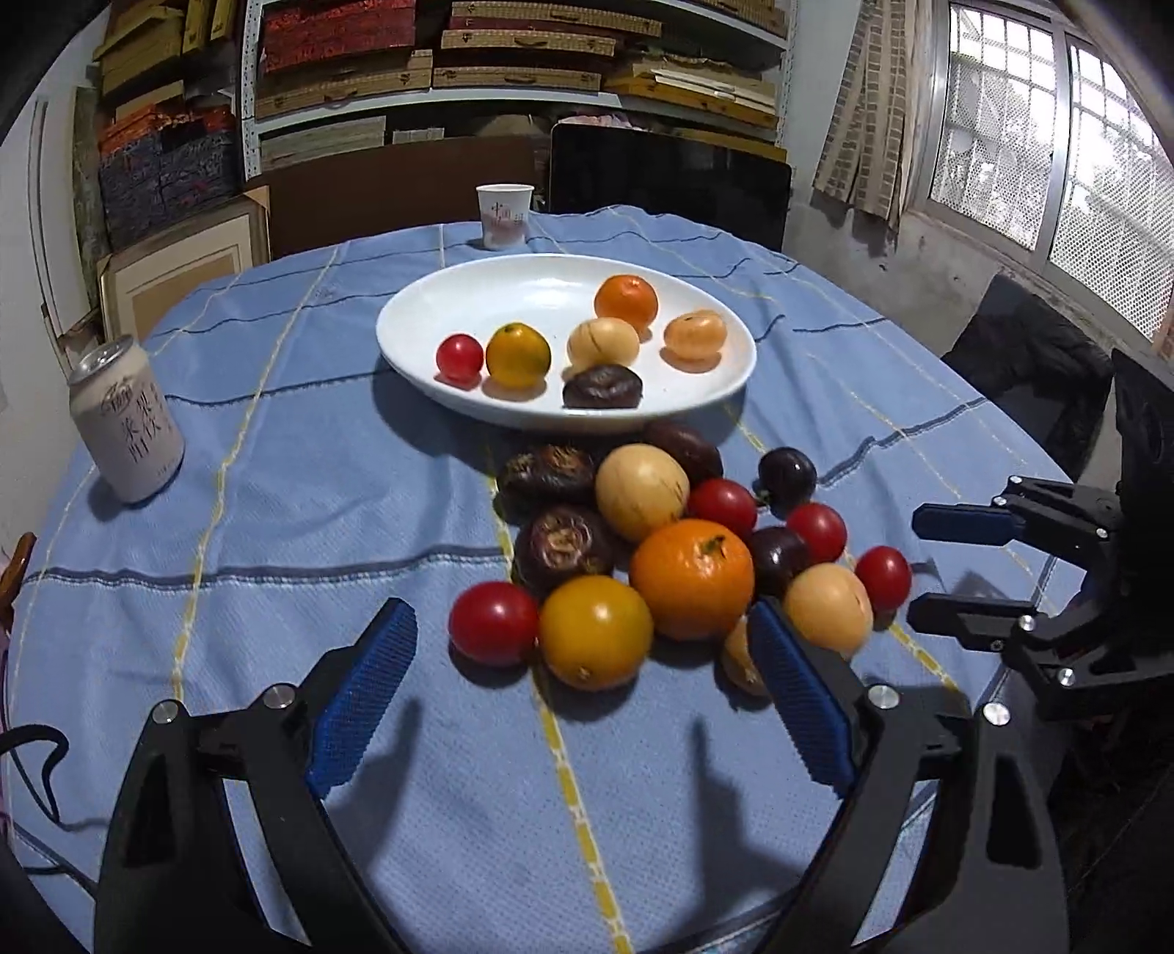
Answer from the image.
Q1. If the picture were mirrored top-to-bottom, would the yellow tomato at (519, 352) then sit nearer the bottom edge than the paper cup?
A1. No.

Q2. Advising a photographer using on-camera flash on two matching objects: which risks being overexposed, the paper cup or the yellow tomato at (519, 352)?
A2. The yellow tomato.

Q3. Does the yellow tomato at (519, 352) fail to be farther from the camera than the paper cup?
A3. Yes.

